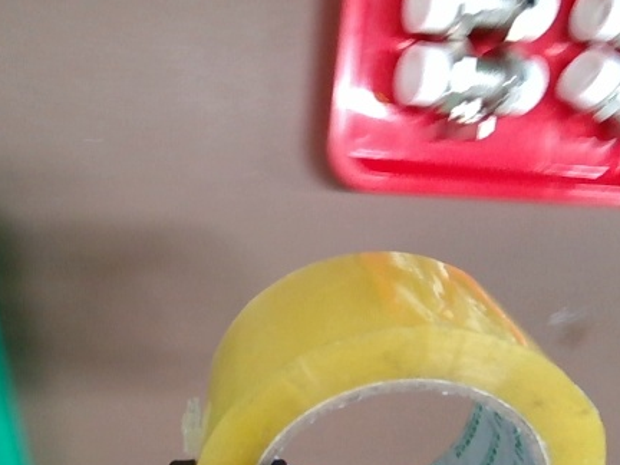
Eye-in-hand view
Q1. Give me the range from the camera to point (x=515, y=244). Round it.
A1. Its depth is about 52 centimeters.

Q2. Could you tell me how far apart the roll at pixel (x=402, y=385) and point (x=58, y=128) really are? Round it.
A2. My estimate is 31 centimeters.

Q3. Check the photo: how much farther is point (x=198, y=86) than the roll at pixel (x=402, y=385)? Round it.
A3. Roughly 26 centimeters.

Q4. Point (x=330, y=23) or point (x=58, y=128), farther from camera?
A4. I think point (x=330, y=23).

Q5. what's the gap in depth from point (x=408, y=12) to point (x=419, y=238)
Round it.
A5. Depth difference is 6 centimeters.

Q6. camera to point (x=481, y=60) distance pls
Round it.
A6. Somewhere near 42 centimeters.

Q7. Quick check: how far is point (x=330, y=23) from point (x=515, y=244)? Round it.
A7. Roughly 26 centimeters in a straight line.

